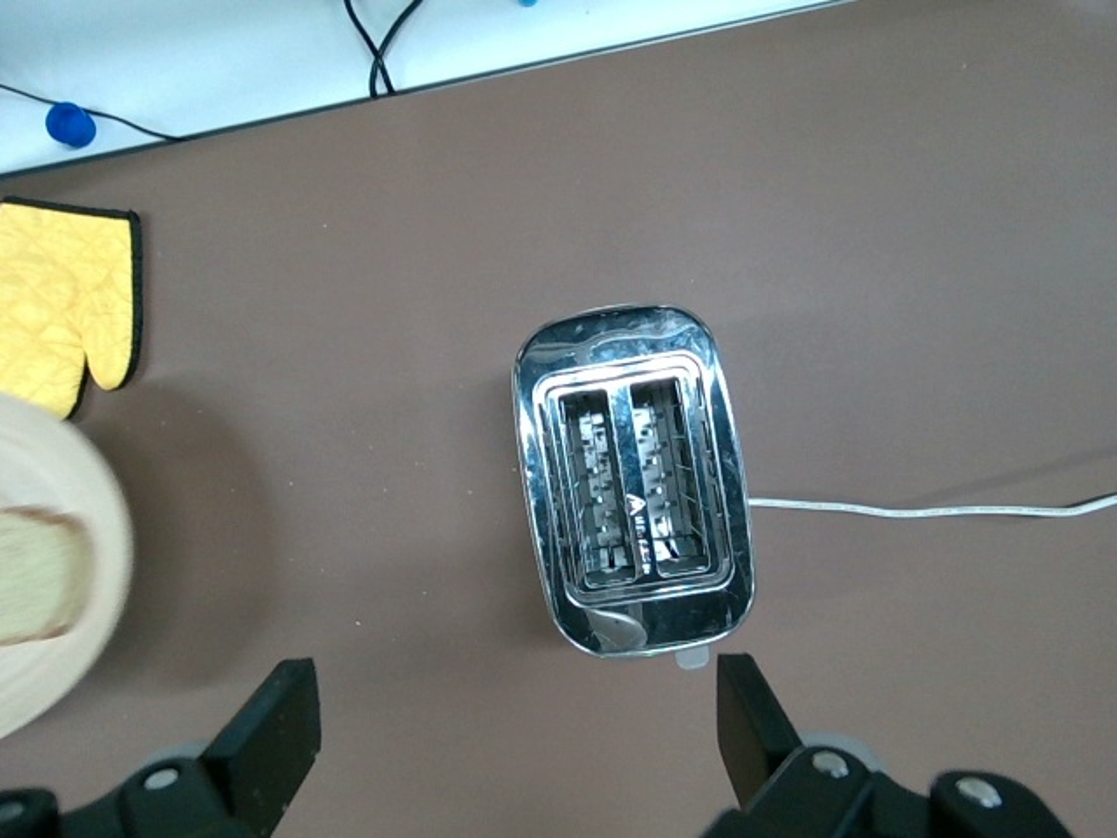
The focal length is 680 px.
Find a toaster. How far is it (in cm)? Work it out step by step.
Pixel: (632, 480)
Endpoints: (605, 310), (662, 651)
Apparent size = sqrt((662 - 605)**2 + (651 - 310)**2) = 346 px
Real size ~ 24.6 cm
Distance = focal length * real size / apparent size = 680 * 24.6 / 346 = 48.3 cm
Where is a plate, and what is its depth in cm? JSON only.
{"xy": [44, 673], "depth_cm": 62.6}
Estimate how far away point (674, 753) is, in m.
0.653
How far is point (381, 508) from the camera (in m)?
0.672
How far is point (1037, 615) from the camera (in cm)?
63.8
